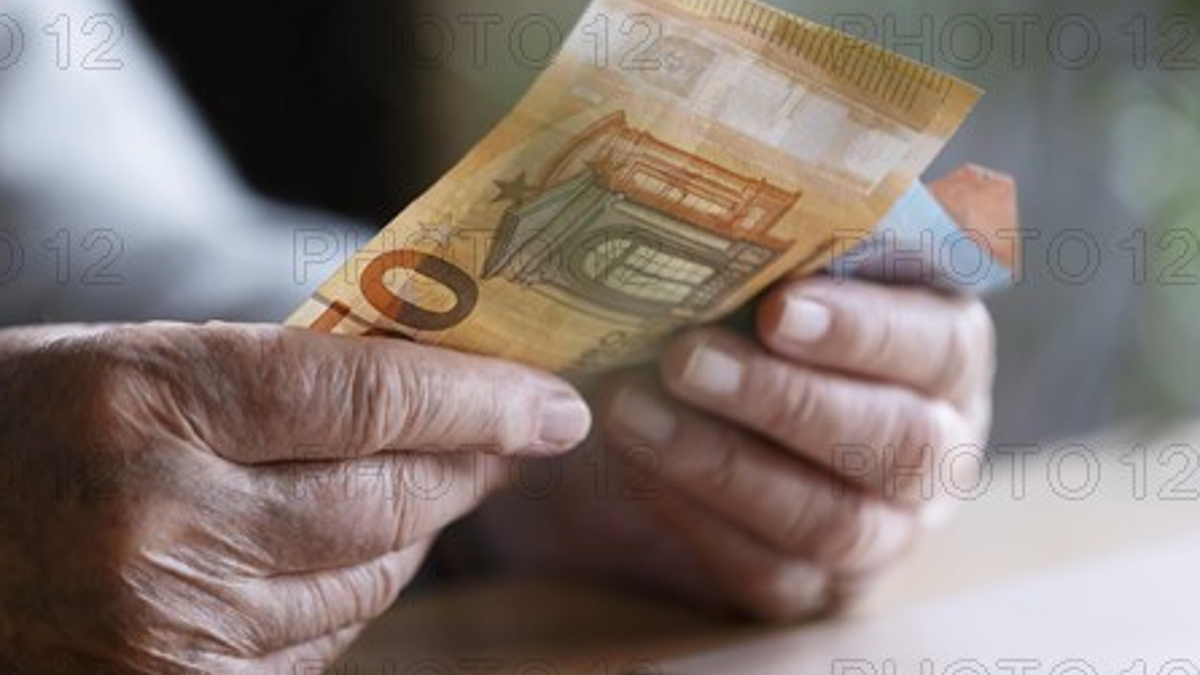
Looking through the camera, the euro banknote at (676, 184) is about 52 cm away.
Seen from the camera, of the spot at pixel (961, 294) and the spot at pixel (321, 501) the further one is the spot at pixel (961, 294).
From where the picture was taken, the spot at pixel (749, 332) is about 59 cm away.
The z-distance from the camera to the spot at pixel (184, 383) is 49 cm.
